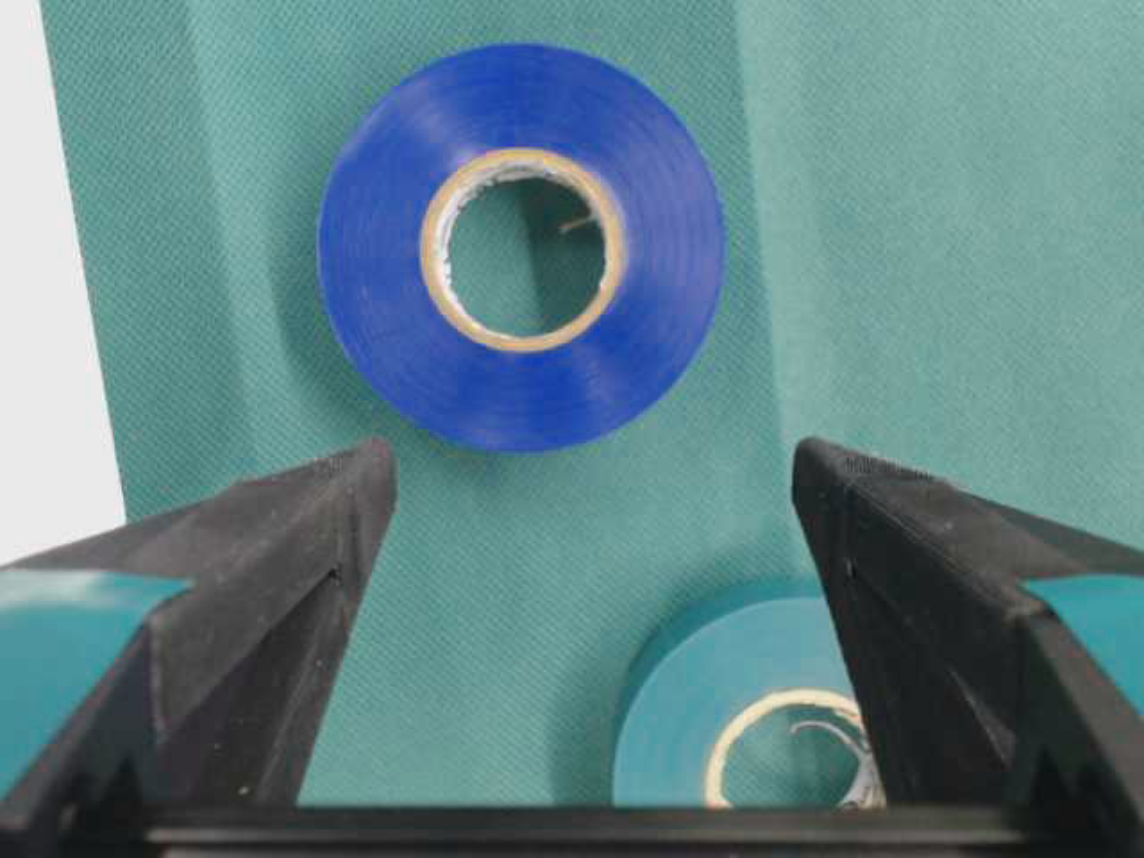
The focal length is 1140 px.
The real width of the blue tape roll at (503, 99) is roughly 7 centimetres.
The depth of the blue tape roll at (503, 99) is 21 centimetres.
